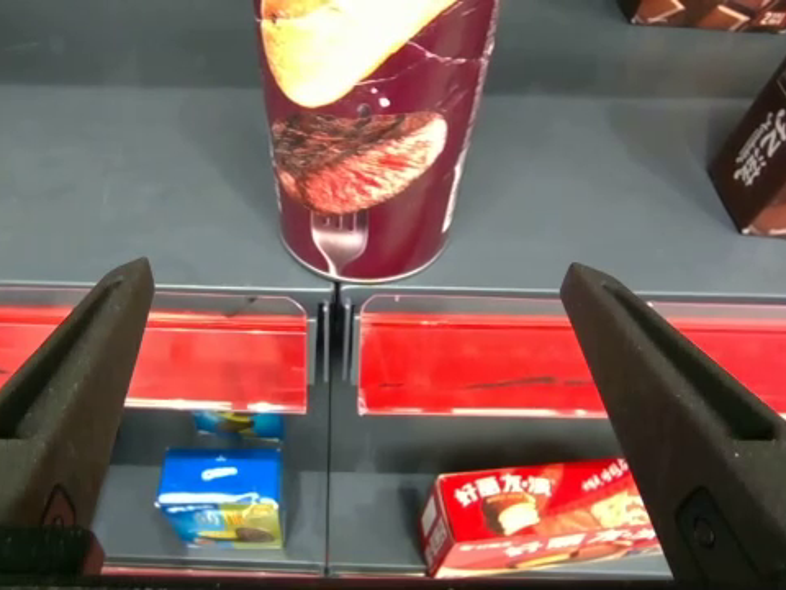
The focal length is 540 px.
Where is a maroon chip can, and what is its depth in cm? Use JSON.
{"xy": [375, 64], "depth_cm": 13.4}
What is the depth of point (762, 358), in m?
0.189
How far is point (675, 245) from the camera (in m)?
0.204
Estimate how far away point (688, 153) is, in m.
0.240
